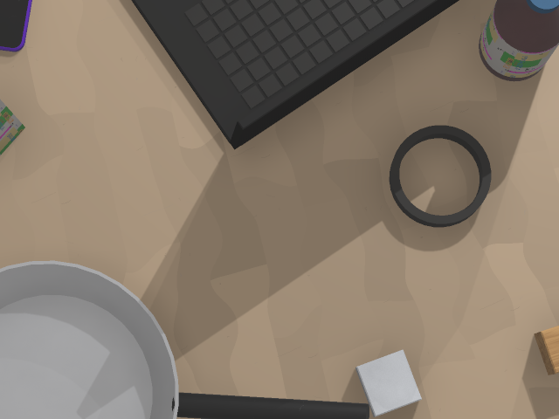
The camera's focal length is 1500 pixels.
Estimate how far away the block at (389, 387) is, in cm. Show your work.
Real size ≈ 4.6 cm
Edges: (379, 359), (397, 408)
Size in the image = √((397 − 379)² + (408 − 359)²) = 52 px
Depth = focal length × real size / size in the image = 1500 × 4.6 / 52 = 132.7 cm
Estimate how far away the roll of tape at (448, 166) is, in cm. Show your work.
Real size ≈ 9.4 cm
Edges: (403, 212), (475, 139)
Size in the image = √((475 − 403)² + (212 − 139)²) = 103 px
Depth = focal length × real size / size in the image = 1500 × 9.4 / 103 = 136.9 cm
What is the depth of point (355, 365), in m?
1.361
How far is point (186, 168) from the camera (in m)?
1.388
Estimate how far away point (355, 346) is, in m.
1.363
